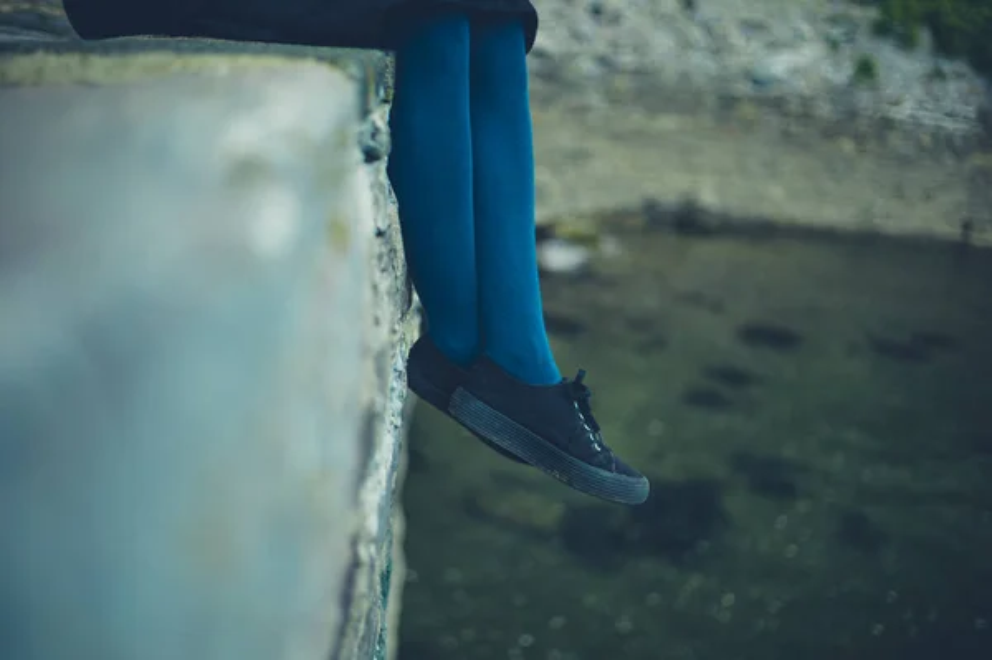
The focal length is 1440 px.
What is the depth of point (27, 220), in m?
1.223
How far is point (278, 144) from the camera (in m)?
1.263
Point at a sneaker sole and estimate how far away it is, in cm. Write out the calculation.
Position in the image: (544, 452)
Opposite edges: (450, 404), (642, 502)
Span in the image = √((642 - 450)² + (502 - 404)²) = 216 px
Actual span ≈ 24.3 cm
Depth = focal length · actual span / span in the image = 1440 · 24.3 / 216 = 162.0 cm
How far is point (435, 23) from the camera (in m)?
1.470
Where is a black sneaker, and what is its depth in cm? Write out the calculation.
Position in the image: (546, 430)
Opposite edges: (465, 379), (647, 493)
Span in the image = √((647 - 465)² + (493 - 379)²) = 215 px
Actual span ≈ 24.2 cm
Depth = focal length · actual span / span in the image = 1440 · 24.2 / 215 = 162.1 cm
